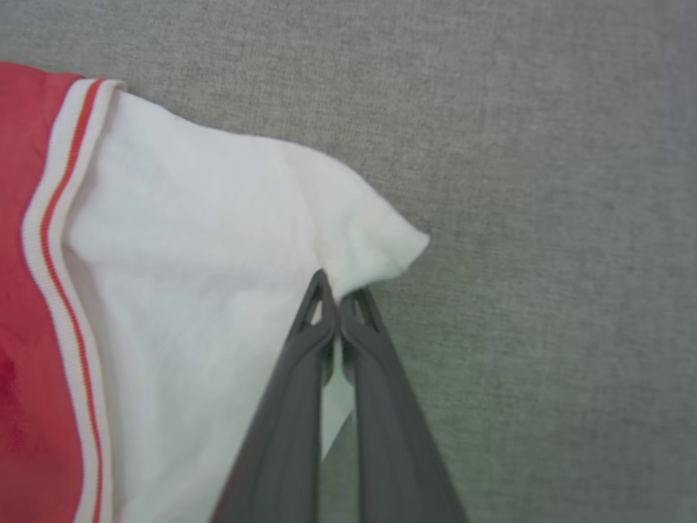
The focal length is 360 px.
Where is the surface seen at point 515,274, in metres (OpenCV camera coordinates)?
(0.054, 0.004, 0.117)

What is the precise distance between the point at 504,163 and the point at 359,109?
5.2 centimetres

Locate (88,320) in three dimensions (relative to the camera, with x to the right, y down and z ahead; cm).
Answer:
(-8.6, 2.0, 11.2)

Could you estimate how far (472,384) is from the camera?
0.378 feet

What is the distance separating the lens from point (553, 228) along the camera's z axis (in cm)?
11.9

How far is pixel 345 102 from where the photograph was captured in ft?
0.40

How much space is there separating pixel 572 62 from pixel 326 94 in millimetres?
88

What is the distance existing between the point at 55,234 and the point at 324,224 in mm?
90

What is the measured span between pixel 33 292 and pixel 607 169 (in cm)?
19.8

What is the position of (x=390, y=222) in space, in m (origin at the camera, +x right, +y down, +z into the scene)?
(0.012, -0.012, 0.106)

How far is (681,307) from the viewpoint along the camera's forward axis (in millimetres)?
117

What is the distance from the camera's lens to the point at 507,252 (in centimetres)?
11.8

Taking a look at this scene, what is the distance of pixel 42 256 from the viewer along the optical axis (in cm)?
11.1

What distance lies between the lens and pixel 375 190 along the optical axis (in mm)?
119

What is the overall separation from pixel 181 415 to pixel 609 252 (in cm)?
14.9

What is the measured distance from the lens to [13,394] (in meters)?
0.11

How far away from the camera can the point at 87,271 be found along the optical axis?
0.370 ft

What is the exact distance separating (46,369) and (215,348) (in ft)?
0.19
